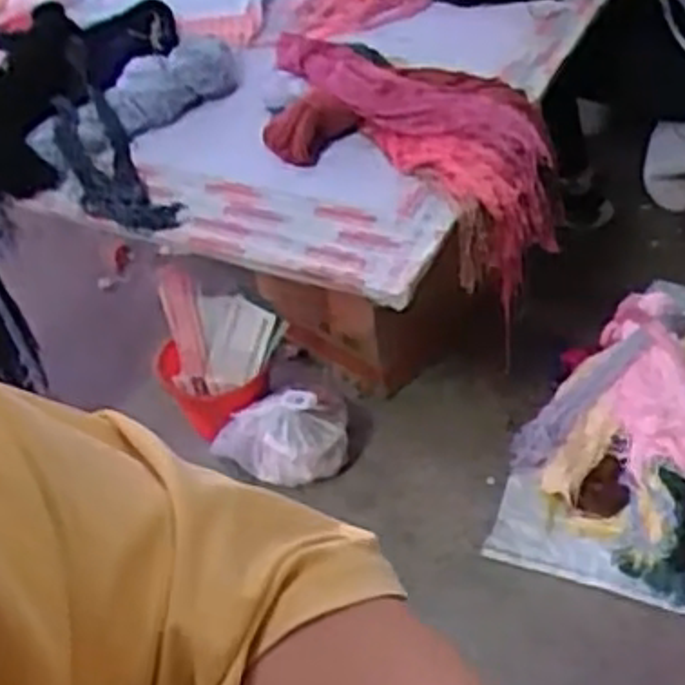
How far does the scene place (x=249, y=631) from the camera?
0.293m

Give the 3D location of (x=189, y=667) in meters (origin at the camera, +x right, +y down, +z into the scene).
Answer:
(-0.041, 0.088, 0.286)

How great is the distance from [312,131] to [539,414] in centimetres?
62.1

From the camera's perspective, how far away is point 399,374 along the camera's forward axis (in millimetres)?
1889

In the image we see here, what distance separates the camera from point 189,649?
0.286m

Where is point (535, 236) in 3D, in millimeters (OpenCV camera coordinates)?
(236, -129, 1276)

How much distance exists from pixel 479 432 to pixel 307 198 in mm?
603

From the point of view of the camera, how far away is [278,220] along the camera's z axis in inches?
49.73

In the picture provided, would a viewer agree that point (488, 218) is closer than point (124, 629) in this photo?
No

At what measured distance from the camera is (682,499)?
154.4cm

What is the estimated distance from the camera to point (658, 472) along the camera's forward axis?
1.573 metres

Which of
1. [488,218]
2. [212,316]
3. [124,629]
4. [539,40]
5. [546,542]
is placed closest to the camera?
[124,629]

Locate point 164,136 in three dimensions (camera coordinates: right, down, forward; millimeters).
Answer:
(-232, -269, 1408)

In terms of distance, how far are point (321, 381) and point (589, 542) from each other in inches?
23.07

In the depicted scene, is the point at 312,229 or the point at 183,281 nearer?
the point at 312,229

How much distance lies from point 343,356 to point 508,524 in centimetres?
47.2

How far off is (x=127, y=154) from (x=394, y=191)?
368mm

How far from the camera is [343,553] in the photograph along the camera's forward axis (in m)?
0.323

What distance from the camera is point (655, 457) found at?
1.563 meters

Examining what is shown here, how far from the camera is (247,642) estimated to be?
11.53 inches

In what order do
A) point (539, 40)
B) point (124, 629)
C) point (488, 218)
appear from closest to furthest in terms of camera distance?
1. point (124, 629)
2. point (488, 218)
3. point (539, 40)

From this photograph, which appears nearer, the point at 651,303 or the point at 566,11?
the point at 566,11

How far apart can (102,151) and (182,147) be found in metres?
0.100
